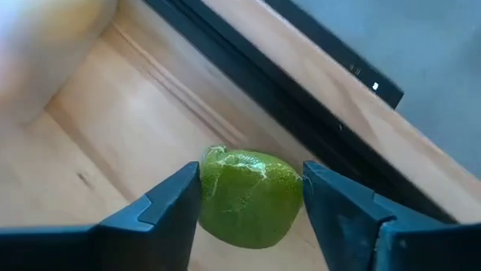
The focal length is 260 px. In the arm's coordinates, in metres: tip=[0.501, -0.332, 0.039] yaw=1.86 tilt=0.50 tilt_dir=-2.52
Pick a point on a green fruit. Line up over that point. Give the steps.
Green fruit: pixel (250, 195)
Where the gripper would land: (256, 171)
Offset right in the image ~ -0.003 m
Offset up in the image ~ -0.009 m
Image right, in the arm's axes = (cos(yaw), sin(yaw)) = (cos(1.86), sin(1.86)) = (-0.285, 0.958)
Image up, in the arm's axes = (-sin(yaw), cos(yaw)) = (-0.958, -0.285)
Move = offset right * image right + offset up * image up = -0.003 * (-0.285, 0.958) + (-0.009) * (-0.958, -0.285) = (0.009, 0.000) m
New position = tip + move = (0.501, -0.332) + (0.009, 0.000) = (0.510, -0.332) m
Length of the move = sqrt(0.009**2 + 0.000**2) = 0.009 m
Lined up to begin with (within 0.02 m)? 0.009 < 0.02, so yes
